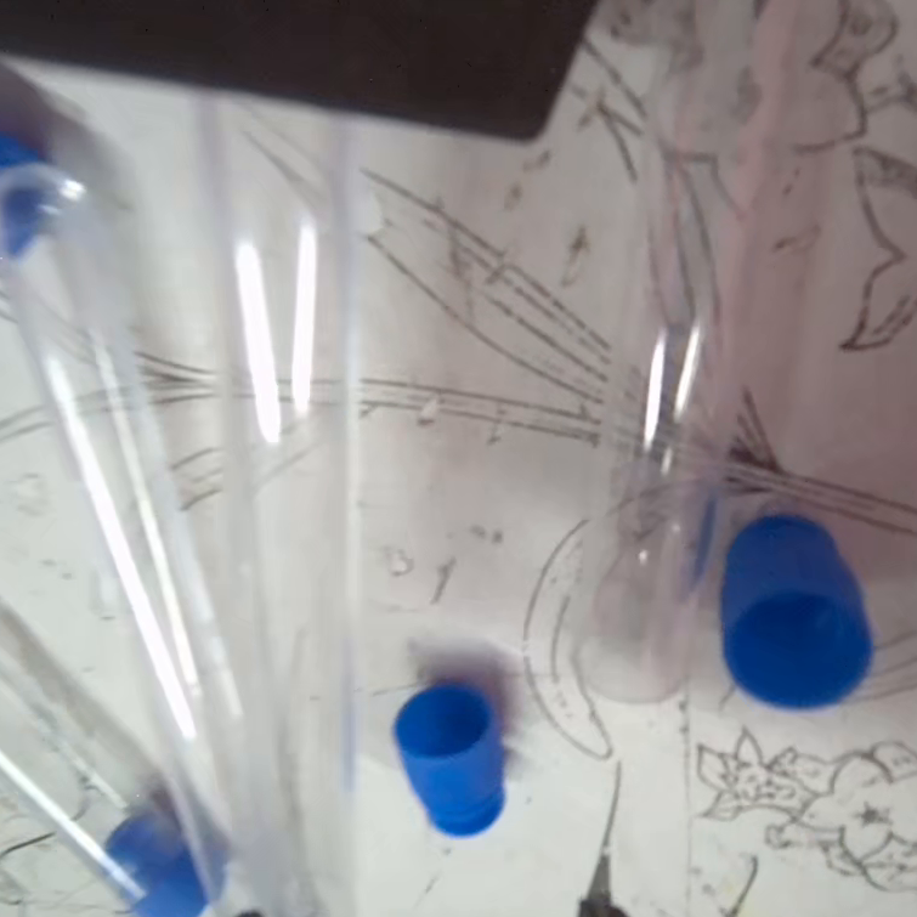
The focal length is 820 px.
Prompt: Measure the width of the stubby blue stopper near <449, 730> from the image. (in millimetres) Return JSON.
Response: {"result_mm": 14}

